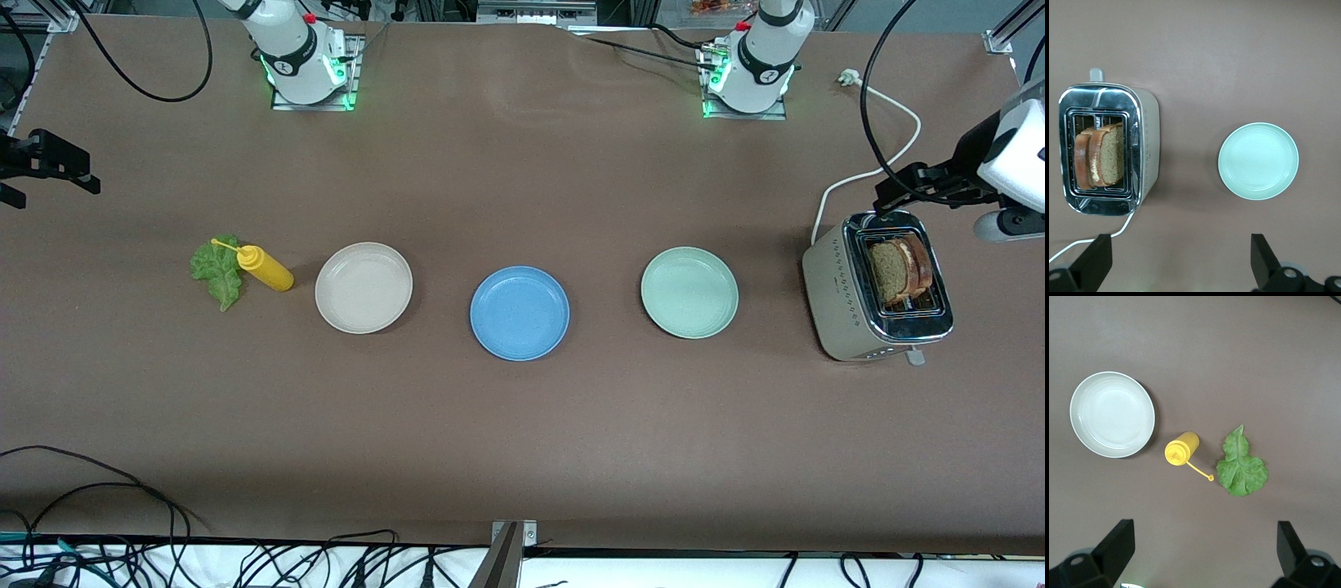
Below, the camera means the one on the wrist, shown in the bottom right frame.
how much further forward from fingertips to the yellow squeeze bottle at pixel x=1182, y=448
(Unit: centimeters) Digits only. 27.4
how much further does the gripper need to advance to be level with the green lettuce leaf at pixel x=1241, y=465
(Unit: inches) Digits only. 16.0
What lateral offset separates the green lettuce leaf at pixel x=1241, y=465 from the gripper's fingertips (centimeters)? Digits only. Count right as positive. 5.4
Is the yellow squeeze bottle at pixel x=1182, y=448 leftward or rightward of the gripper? left
